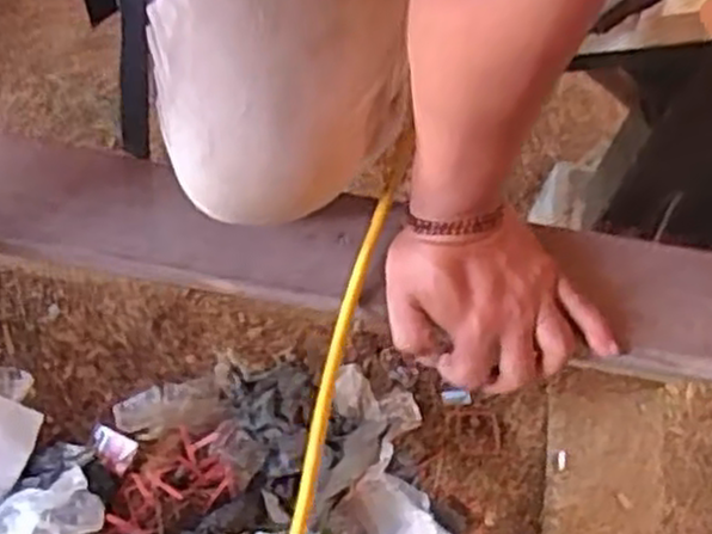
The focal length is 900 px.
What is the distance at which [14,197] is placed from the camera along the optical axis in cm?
60.9

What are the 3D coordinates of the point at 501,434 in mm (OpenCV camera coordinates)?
(231, 275, 1505)

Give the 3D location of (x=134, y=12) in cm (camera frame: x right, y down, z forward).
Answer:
(-13.7, -15.6, 54.7)

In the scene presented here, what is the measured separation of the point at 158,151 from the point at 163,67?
0.324ft

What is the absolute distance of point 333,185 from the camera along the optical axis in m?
0.587

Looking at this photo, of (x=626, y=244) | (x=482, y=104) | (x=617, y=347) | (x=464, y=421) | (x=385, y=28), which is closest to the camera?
(x=482, y=104)

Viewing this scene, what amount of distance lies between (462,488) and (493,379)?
91.0 cm

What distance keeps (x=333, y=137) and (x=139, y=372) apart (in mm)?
995

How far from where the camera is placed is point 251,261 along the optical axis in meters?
0.607

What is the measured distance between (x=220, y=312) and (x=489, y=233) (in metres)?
0.990

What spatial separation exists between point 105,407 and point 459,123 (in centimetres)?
107.9

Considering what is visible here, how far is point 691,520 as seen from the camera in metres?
1.467

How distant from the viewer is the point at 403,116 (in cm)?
59.1

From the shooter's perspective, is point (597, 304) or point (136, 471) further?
point (136, 471)

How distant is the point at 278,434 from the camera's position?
1318 mm

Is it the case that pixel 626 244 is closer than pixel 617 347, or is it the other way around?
pixel 617 347

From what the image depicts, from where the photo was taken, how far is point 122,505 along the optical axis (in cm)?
128.6

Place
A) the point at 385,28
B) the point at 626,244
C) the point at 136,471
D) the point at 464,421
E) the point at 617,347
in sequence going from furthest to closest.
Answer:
the point at 464,421, the point at 136,471, the point at 626,244, the point at 617,347, the point at 385,28

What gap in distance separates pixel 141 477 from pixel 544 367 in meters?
0.876

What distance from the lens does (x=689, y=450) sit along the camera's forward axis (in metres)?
1.530

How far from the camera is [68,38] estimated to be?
1.716m

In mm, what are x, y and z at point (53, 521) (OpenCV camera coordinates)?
(-430, 361, 1210)

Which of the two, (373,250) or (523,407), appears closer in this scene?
(373,250)
